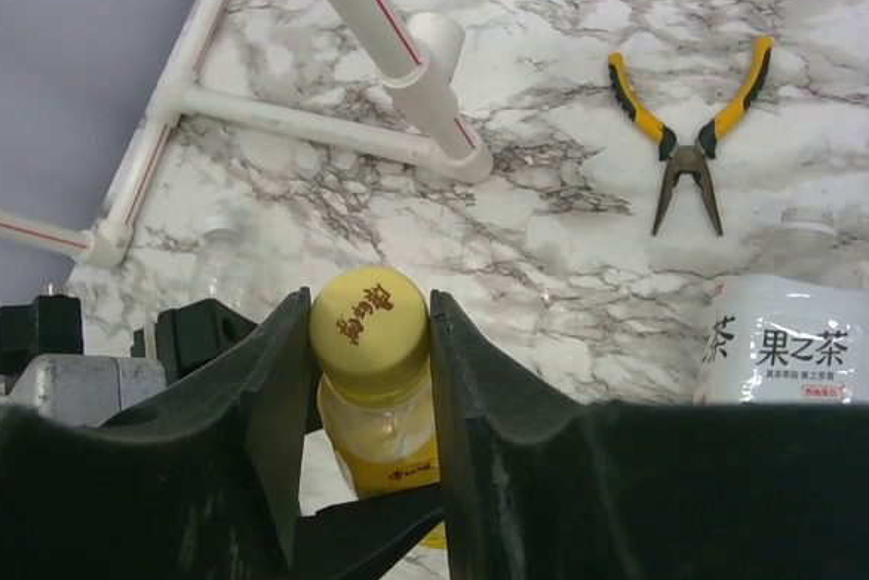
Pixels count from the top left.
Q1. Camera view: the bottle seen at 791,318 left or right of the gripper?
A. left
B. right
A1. B

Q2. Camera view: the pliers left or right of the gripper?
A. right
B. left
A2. A

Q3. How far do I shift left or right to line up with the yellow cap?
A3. 0.001m to the left.

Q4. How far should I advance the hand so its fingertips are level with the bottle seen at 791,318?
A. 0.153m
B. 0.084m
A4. B

